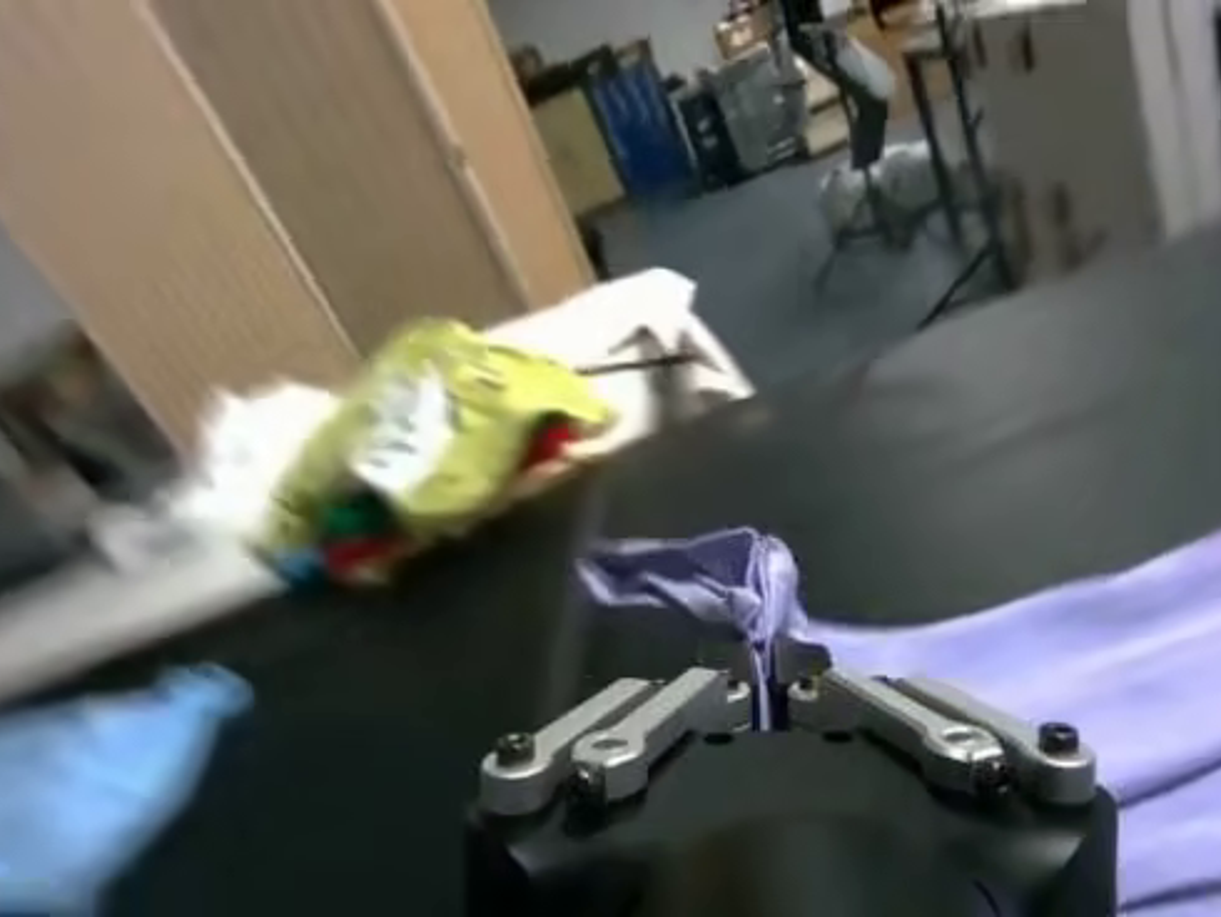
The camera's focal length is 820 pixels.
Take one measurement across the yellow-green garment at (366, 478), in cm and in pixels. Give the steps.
True size ≈ 30.9 cm
Endpoints: (265, 552), (533, 357)
Size in the image = √((533 − 265)² + (552 − 357)²) = 331 px
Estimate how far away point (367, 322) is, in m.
2.147
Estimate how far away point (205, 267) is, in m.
1.955
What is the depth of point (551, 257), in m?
2.316
